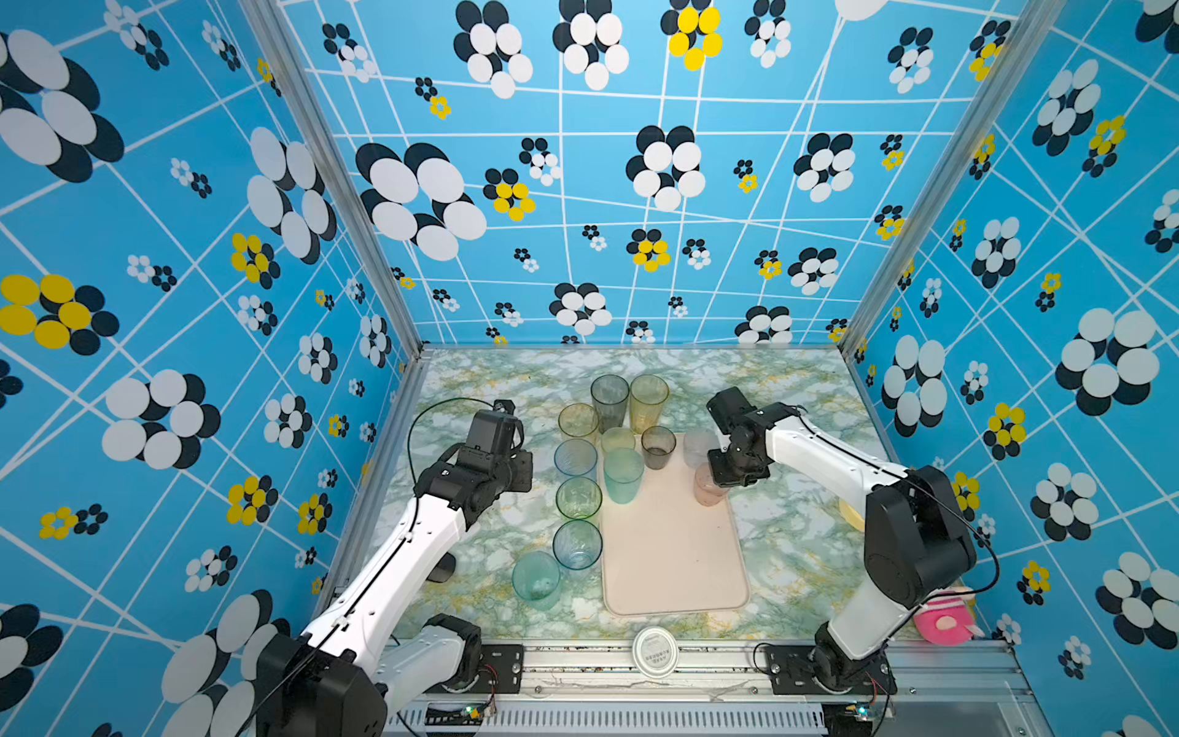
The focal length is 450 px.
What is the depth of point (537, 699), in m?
0.729
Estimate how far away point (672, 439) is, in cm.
95.8
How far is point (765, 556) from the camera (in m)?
0.874
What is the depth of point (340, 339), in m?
0.920
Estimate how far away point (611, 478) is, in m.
0.860
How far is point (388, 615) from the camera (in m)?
0.441
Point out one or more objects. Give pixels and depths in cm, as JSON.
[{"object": "blue short glass", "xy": [573, 457], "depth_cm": 93.3}, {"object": "small grey glass", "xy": [658, 441], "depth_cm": 99.6}, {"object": "blue glass", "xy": [576, 548], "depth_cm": 85.8}, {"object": "teal glass", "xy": [624, 474], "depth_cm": 87.0}, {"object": "teal glass lowest", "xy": [537, 578], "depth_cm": 84.4}, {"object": "white round lid", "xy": [656, 655], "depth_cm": 71.3}]
